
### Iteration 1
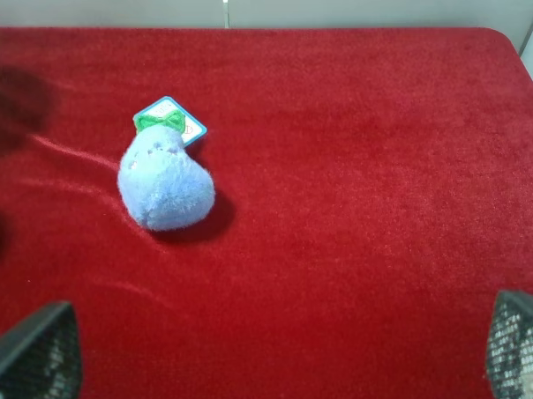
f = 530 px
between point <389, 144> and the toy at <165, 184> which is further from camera Point <389, 144>
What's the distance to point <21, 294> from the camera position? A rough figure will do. 38 centimeters
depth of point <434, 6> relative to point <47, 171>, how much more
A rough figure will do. 12 centimeters
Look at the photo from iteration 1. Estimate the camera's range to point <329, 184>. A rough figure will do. 43 centimeters
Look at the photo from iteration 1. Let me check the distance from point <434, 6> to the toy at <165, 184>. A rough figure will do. 38 centimeters

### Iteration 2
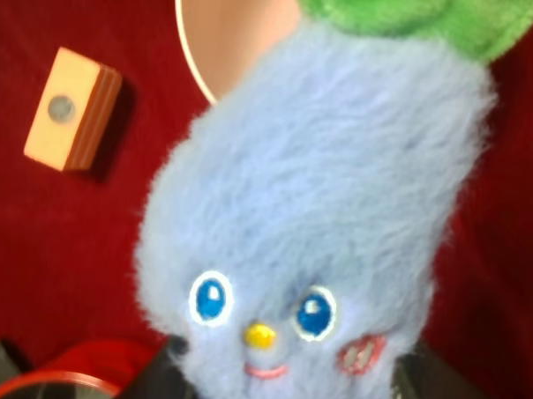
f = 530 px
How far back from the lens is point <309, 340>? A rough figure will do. 8 centimeters
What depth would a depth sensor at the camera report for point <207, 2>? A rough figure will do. 26 centimeters
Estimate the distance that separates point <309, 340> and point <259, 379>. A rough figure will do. 1 centimeter
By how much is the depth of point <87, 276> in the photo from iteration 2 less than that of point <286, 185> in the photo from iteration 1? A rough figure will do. 13 centimeters
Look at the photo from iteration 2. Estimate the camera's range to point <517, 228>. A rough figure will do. 26 centimeters

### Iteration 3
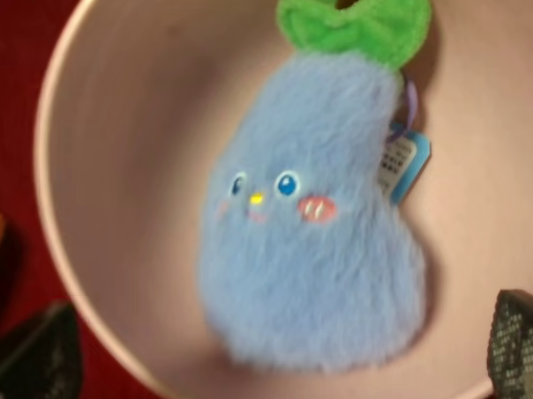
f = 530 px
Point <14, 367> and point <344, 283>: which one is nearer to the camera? Point <14, 367>
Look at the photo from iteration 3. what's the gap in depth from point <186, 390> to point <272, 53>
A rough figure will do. 3 centimeters
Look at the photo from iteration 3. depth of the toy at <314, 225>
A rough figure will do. 17 centimeters
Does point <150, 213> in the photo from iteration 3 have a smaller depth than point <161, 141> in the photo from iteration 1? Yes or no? Yes
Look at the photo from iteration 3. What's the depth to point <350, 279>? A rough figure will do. 17 centimeters
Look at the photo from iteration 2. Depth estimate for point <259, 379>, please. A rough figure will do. 8 centimeters
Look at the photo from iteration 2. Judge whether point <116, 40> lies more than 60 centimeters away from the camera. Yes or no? No
